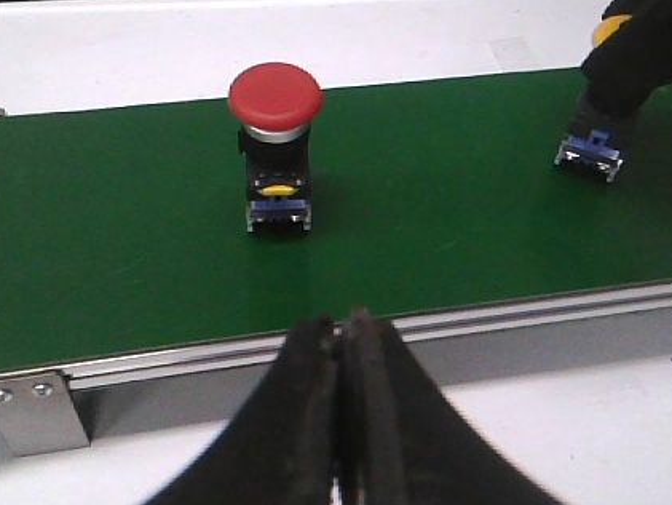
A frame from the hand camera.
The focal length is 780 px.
Q1. Measure the width of the red button at (276,98) from the image. (Unit: centimeters)
A1. Around 3.6 cm across.

